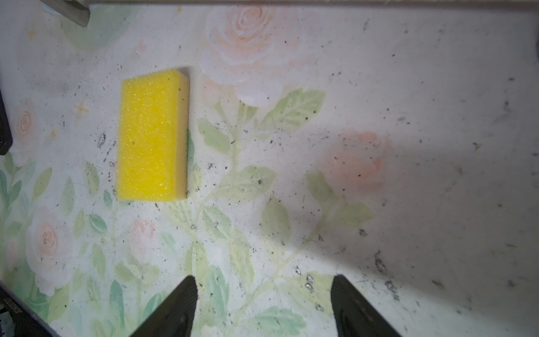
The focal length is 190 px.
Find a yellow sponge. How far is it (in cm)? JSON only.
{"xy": [154, 104], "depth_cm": 17.8}
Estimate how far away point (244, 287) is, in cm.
16.4
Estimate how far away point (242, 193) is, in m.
0.17
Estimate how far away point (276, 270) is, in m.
0.15
